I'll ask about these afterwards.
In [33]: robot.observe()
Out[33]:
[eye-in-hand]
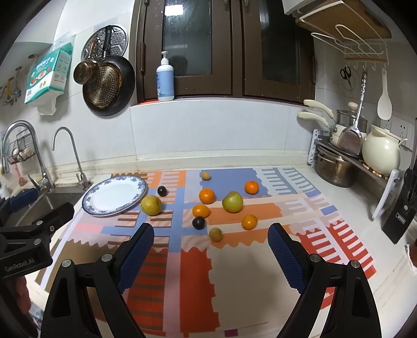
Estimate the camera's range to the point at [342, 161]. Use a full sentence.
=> Along the camera's viewing axis, the point at [342, 161] is 42.8 cm out.
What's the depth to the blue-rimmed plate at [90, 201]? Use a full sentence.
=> As far as I can tell, the blue-rimmed plate at [90, 201] is 38.3 cm from the camera.
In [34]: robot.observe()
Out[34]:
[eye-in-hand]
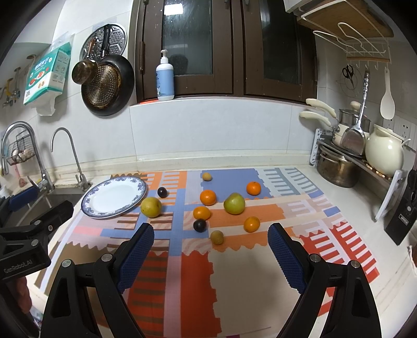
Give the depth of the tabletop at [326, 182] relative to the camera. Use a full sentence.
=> The camera is separated from the tabletop at [326, 182] by 48.8 cm.
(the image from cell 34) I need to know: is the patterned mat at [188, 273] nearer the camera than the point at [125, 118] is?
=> yep
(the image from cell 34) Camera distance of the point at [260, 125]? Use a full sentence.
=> As far as I can tell, the point at [260, 125] is 54.3 cm from the camera.
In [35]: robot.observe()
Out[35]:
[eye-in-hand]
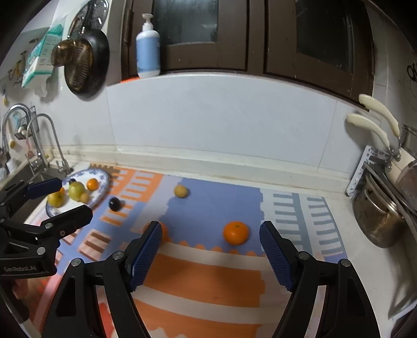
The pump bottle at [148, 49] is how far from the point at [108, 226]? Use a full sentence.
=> The straight-line distance between the point at [108, 226] and the pump bottle at [148, 49] is 40.5 cm.
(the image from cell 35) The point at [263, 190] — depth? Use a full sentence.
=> Relative to the camera, the point at [263, 190] sits at a depth of 36.3 cm.
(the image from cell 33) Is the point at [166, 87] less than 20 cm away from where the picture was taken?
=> nope
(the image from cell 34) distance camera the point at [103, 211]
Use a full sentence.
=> The camera is separated from the point at [103, 211] by 35.5 cm.
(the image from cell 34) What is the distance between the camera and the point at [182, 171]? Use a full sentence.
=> The z-distance from the camera to the point at [182, 171] is 55.6 cm.
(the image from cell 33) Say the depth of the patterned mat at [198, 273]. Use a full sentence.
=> The z-distance from the camera to the patterned mat at [198, 273] is 23.5 cm.
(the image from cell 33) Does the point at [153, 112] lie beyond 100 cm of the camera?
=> nope
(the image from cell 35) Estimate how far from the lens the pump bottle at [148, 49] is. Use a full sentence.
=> The photo places the pump bottle at [148, 49] at a depth of 26.6 cm.
